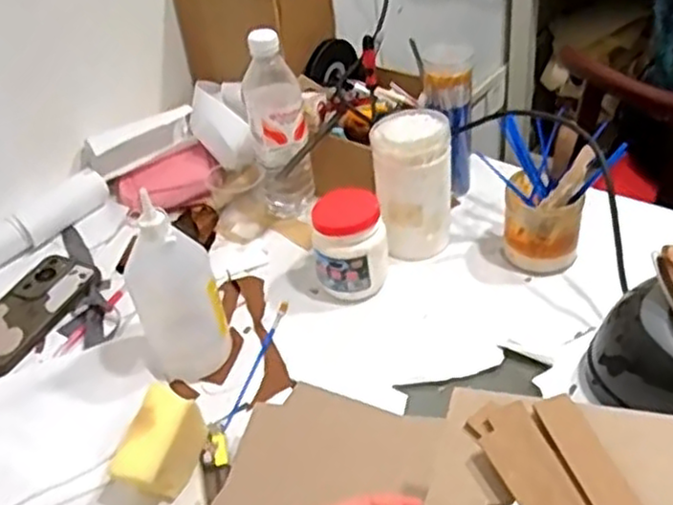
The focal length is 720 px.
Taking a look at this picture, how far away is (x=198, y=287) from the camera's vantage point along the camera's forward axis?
67.3 centimetres

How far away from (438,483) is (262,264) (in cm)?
44.9

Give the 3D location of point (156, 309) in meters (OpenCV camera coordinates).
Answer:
(-0.169, 0.053, 0.687)

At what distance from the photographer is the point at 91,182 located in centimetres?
93.9

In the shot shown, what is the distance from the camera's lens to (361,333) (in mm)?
742

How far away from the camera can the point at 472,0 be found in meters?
1.702

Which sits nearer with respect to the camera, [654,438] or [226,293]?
[654,438]

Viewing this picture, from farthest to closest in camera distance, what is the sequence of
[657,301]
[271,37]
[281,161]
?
[281,161] → [271,37] → [657,301]

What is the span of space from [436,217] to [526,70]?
124.8 centimetres

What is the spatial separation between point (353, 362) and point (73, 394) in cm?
27.1

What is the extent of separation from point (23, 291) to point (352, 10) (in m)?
0.834

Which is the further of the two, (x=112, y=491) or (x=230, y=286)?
(x=230, y=286)

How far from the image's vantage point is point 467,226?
2.796 feet

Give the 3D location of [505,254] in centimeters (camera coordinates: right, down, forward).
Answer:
(18.9, 0.3, 79.8)

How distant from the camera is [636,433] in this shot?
42.8cm

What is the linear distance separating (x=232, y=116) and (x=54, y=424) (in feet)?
1.494

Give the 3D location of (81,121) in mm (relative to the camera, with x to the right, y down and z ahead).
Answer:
(-325, -167, 940)

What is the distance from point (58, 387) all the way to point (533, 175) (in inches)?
21.05

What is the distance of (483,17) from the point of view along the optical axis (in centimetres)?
175.0

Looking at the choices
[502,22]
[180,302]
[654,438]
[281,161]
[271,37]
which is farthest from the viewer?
[502,22]

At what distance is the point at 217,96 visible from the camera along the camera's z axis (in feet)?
3.203

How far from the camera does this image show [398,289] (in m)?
0.780

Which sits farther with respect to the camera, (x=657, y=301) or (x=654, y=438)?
(x=657, y=301)
